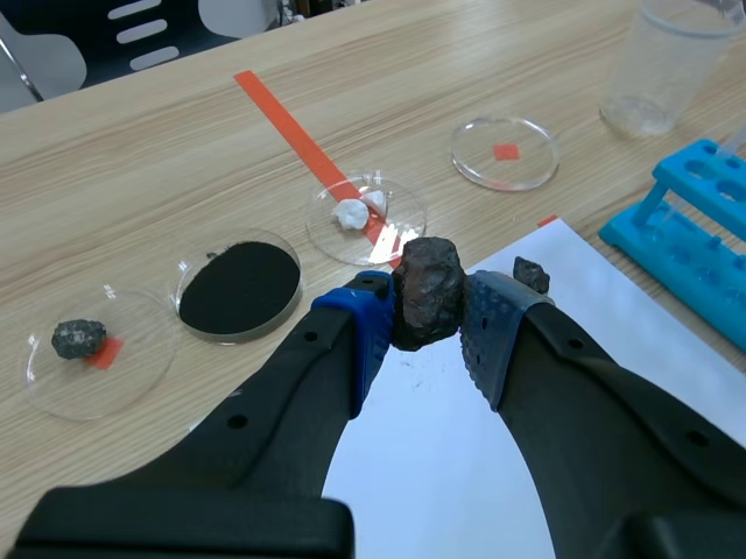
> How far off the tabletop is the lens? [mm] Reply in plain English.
The lens's height over the tabletop is 251 millimetres.
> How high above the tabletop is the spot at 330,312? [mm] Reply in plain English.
The spot at 330,312 is 155 millimetres above the tabletop.
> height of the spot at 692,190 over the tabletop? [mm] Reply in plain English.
Measured up from the tabletop, the spot at 692,190 is at 69 millimetres.
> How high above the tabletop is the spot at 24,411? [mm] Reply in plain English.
The spot at 24,411 is 0 millimetres above the tabletop.
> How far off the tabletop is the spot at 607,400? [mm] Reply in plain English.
Measured up from the tabletop, the spot at 607,400 is at 171 millimetres.
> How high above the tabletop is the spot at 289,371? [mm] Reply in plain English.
The spot at 289,371 is 167 millimetres above the tabletop.
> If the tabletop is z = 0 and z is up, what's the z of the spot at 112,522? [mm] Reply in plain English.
Relative to the tabletop, the height of the spot at 112,522 is 193 millimetres.
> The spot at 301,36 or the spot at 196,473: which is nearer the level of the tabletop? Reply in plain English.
The one that's lower is the spot at 301,36.
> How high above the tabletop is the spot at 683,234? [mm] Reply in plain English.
Measured up from the tabletop, the spot at 683,234 is at 15 millimetres.
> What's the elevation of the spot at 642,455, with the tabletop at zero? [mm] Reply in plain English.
The spot at 642,455 is 174 millimetres above the tabletop.
